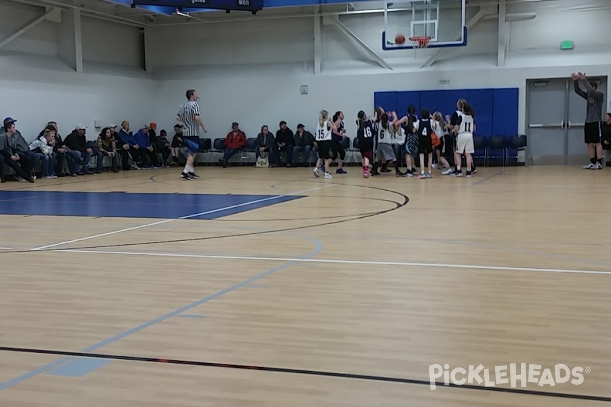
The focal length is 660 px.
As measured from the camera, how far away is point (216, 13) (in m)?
19.7

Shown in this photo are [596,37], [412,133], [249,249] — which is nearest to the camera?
[249,249]

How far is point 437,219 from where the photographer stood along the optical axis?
24.7ft

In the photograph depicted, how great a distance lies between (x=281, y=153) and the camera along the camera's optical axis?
768 inches

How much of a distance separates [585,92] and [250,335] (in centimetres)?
1463

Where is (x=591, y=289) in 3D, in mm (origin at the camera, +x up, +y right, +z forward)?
(-542, 1809, 4188)

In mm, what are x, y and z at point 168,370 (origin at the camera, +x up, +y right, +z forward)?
(-727, -598, 2889)

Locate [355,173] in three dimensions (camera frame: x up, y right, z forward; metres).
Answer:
(0.69, 1.15, 15.26)

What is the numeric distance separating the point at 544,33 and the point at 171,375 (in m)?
17.0

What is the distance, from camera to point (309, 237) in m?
6.42

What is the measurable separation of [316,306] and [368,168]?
1019 cm

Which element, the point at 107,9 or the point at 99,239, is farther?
the point at 107,9

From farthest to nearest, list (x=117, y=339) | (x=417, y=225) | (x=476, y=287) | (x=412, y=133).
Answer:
(x=412, y=133) > (x=417, y=225) > (x=476, y=287) > (x=117, y=339)

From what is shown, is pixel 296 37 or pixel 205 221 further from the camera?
pixel 296 37

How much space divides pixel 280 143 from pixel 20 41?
7.22 meters

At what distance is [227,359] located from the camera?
300 centimetres

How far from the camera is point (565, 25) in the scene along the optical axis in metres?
17.3

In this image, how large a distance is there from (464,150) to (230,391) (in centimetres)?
1159

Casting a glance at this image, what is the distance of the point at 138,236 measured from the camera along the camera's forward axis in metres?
6.66

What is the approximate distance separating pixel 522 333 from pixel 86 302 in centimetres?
255

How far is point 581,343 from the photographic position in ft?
10.3

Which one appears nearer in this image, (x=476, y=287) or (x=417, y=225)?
(x=476, y=287)

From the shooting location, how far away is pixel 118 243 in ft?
20.5
